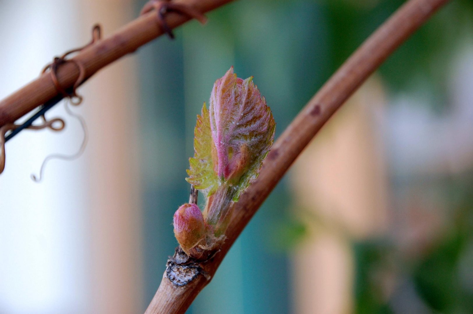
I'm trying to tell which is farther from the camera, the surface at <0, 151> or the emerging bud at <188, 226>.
The surface at <0, 151>.
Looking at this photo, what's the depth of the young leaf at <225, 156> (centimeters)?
20.3 centimeters.
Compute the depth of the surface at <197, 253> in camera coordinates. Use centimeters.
21.6 centimeters.
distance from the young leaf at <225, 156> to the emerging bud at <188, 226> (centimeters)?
2.5 centimeters.
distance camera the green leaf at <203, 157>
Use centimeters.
20.9 centimeters.
